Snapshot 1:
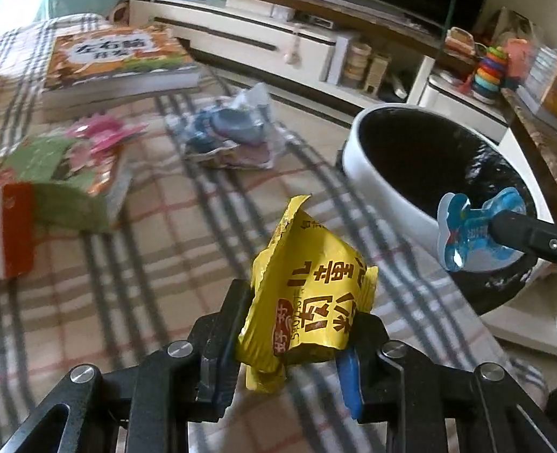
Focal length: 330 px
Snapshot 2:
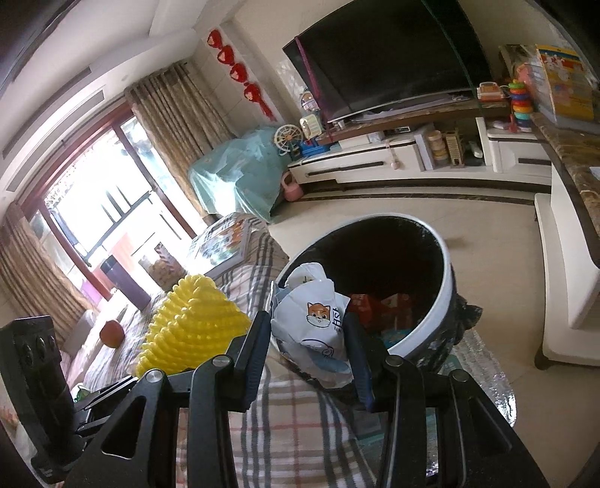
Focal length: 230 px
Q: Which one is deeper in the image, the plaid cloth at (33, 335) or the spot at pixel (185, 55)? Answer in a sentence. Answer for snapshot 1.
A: The more distant is the spot at pixel (185, 55).
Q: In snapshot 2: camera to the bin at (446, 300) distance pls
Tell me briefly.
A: 155 millimeters, roughly.
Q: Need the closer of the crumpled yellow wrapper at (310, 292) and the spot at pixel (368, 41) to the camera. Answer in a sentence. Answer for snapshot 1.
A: The closer one is the crumpled yellow wrapper at (310, 292).
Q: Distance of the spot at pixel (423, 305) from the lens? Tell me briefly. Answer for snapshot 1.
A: Looks like 181 millimeters.
